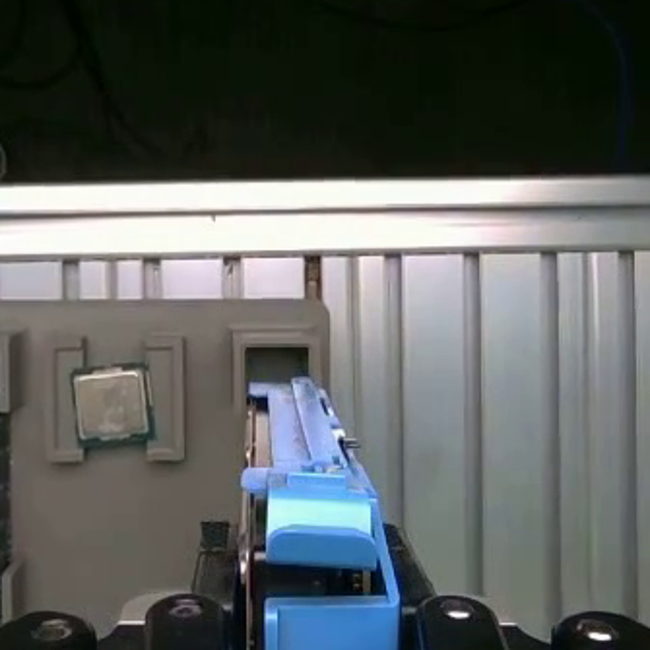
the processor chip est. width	3.5cm
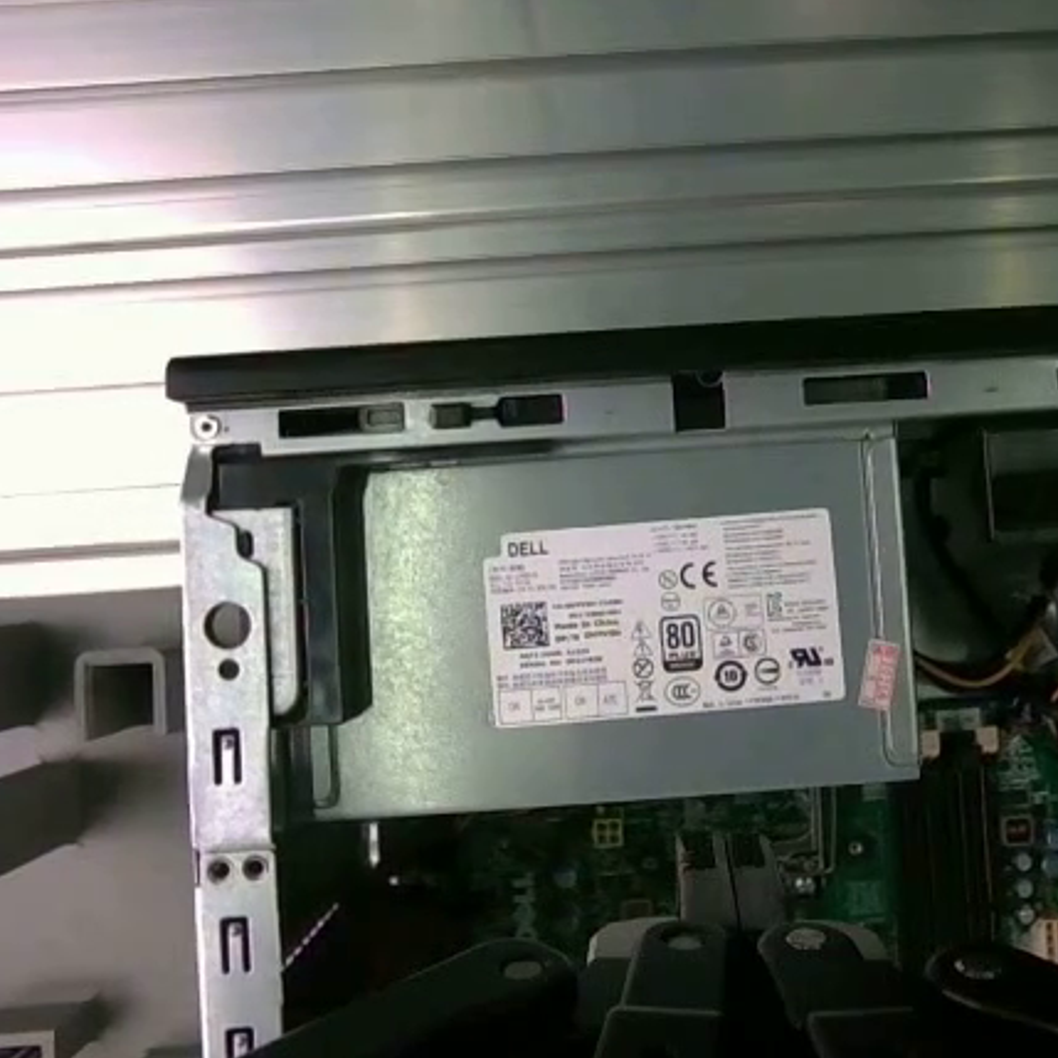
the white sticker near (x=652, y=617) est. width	4.2cm
